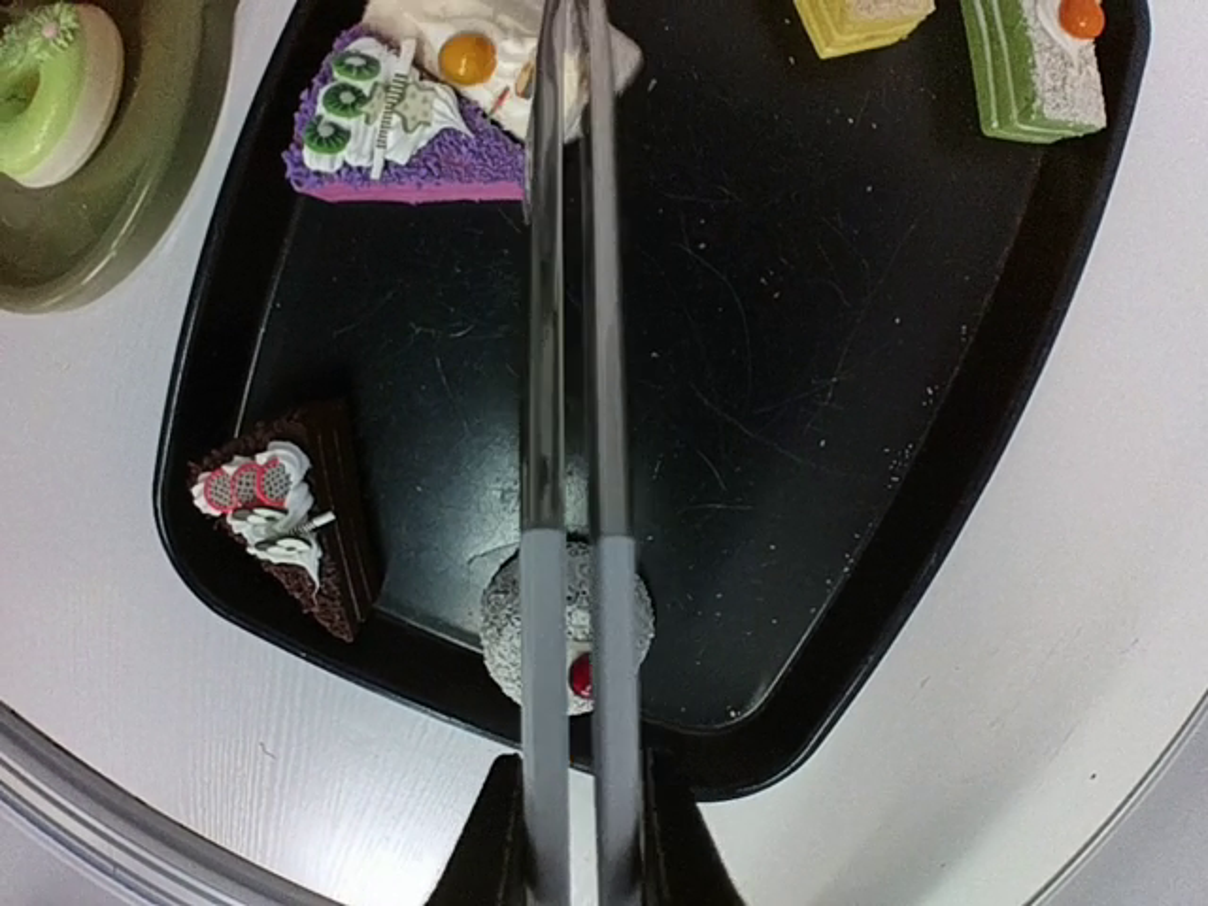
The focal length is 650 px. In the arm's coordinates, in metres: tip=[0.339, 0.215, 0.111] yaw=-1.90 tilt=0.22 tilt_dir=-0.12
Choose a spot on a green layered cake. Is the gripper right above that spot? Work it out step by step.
Green layered cake: pixel (1033, 57)
Going straight down, the gripper lands at: (603, 531)
Gap right in the image: about 0.121 m
Gap up in the image: about 0.147 m
Image right, in the arm's axes = (cos(yaw), sin(yaw)) = (cos(-1.90), sin(-1.90)) = (-0.323, -0.946)
Image up, in the arm's axes = (-sin(yaw), cos(yaw)) = (0.946, -0.323)
Move = gap right * image right + gap up * image up = 0.121 * (-0.323, -0.946) + 0.147 * (0.946, -0.323) = (0.100, -0.162) m
Goal = tip + move = (0.339, 0.215) + (0.100, -0.162) = (0.439, 0.053) m
Length of the move = sqrt(0.100^2 + (-0.162)^2) = 0.190 m
Lined up (within 0.02 m)? 0.190 >= 0.02, so no
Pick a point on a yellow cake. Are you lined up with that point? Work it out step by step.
Yellow cake: pixel (844, 27)
Going straight down, the gripper lands at: (603, 531)
Gap right in the image: about 0.066 m
Gap up in the image: about 0.148 m
Image right, in the arm's axes = (cos(yaw), sin(yaw)) = (cos(-1.90), sin(-1.90)) = (-0.323, -0.946)
Image up, in the arm's axes = (-sin(yaw), cos(yaw)) = (0.946, -0.323)
Move = gap right * image right + gap up * image up = 0.066 * (-0.323, -0.946) + 0.148 * (0.946, -0.323) = (0.119, -0.110) m
Goal = tip + move = (0.339, 0.215) + (0.119, -0.110) = (0.458, 0.105) m
Length of the move = sqrt(0.119^2 + (-0.110)^2) = 0.162 m
Lined up (within 0.02 m)? 0.162 >= 0.02, so no
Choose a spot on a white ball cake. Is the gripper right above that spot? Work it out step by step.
White ball cake: pixel (501, 599)
Going straight down, the gripper lands at: (603, 531)
Gap right in the image: about -0.031 m
Gap up in the image: about -0.016 m
Image right, in the arm's axes = (cos(yaw), sin(yaw)) = (cos(-1.90), sin(-1.90)) = (-0.323, -0.946)
Image up, in the arm's axes = (-sin(yaw), cos(yaw)) = (0.946, -0.323)
Move = gap right * image right + gap up * image up = -0.031 * (-0.323, -0.946) + (-0.016) * (0.946, -0.323) = (-0.005, 0.034) m
Goal = tip + move = (0.339, 0.215) + (-0.005, 0.034) = (0.334, 0.249) m
Length of the move = sqrt((-0.005)^2 + 0.034^2) = 0.034 m
Lined up (within 0.02 m)? 0.034 >= 0.02, so no
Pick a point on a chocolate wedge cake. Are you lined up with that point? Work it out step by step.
Chocolate wedge cake: pixel (278, 486)
Going straight down, the gripper lands at: (603, 531)
Gap right in the image: about -0.088 m
Gap up in the image: about 0.027 m
Image right, in the arm's axes = (cos(yaw), sin(yaw)) = (cos(-1.90), sin(-1.90)) = (-0.323, -0.946)
Image up, in the arm's axes = (-sin(yaw), cos(yaw)) = (0.946, -0.323)
Move = gap right * image right + gap up * image up = -0.088 * (-0.323, -0.946) + 0.027 * (0.946, -0.323) = (0.054, 0.075) m
Goal = tip + move = (0.339, 0.215) + (0.054, 0.075) = (0.393, 0.290) m
Length of the move = sqrt(0.054^2 + 0.075^2) = 0.092 m
Lined up (within 0.02 m)? 0.092 >= 0.02, so no
